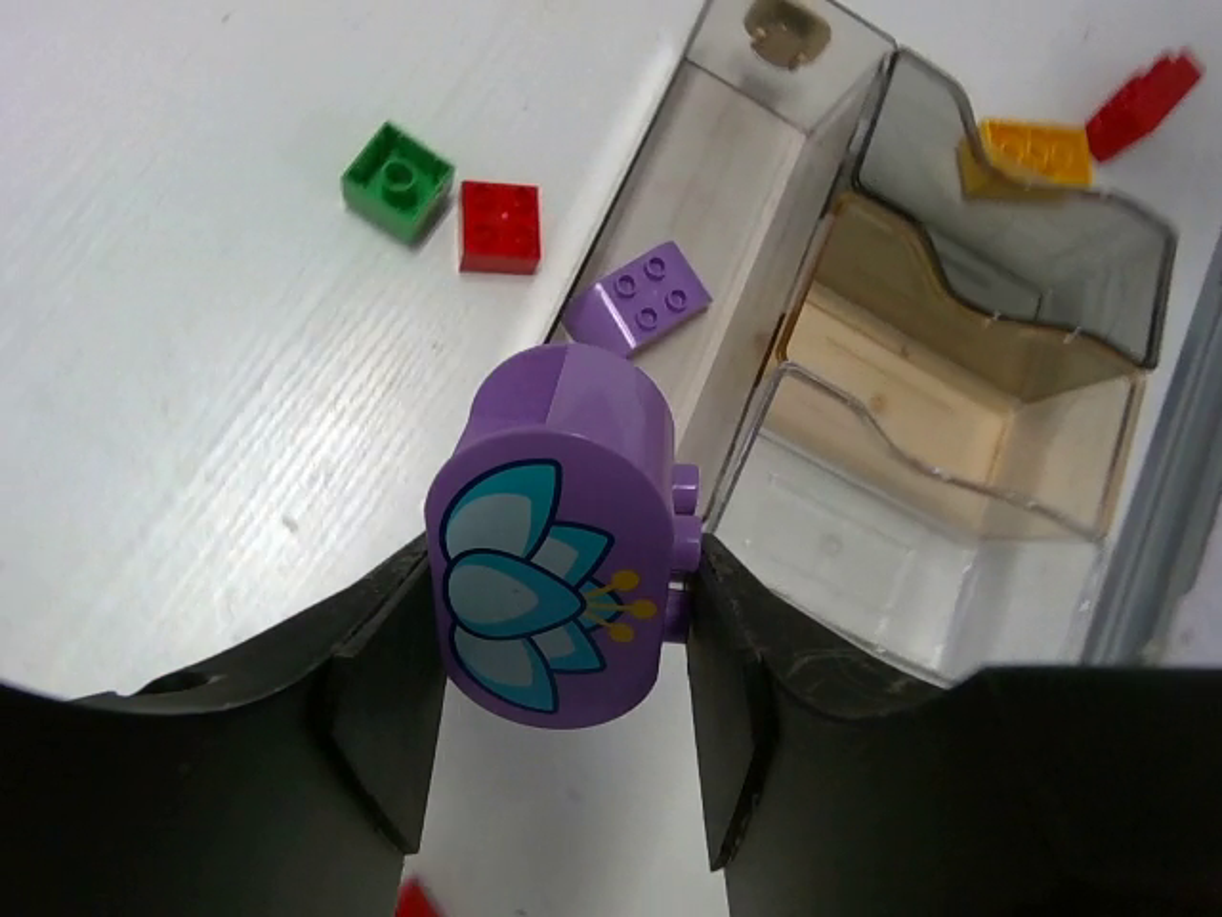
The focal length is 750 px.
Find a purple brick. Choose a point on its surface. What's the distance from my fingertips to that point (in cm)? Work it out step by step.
Where the fingertips would meet: at (569, 550), depth ≈ 14.9 cm
Purple brick: at (642, 300), depth ≈ 31.0 cm
Ahead = object depth - fingertip depth = 31.0 - 14.9 = 16.1 cm
Right of the fingertips ≈ 2.4 cm
Down from the fingertips ≈ -8.5 cm
Straight-line distance = √(ahead² + right² + down²) = √(16.1² + 2.4² + (-8.5)²) = 18.4 cm
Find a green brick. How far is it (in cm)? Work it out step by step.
Pixel: (396, 182)
Opposite edges: (358, 156), (435, 210)
Size in the image = √((435 - 358)² + (210 - 156)²) = 94 px
Real size ≈ 3.5 cm
Depth = focal length · real size / size in the image = 750 · 3.5 / 94 = 27.9 cm
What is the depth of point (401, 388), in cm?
30.1
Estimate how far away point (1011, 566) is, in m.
0.35
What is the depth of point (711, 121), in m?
0.36
